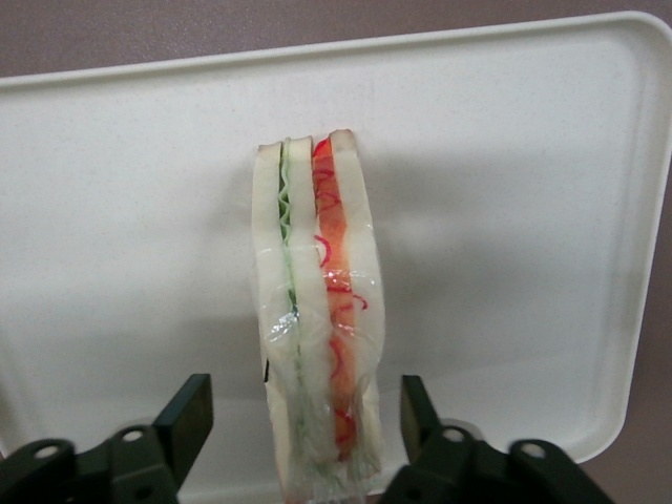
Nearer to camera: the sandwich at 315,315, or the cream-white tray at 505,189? The sandwich.
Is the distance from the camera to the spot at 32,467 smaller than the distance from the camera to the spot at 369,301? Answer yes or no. Yes.
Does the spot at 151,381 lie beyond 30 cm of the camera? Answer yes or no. No.
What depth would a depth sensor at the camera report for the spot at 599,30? 19.0 cm.
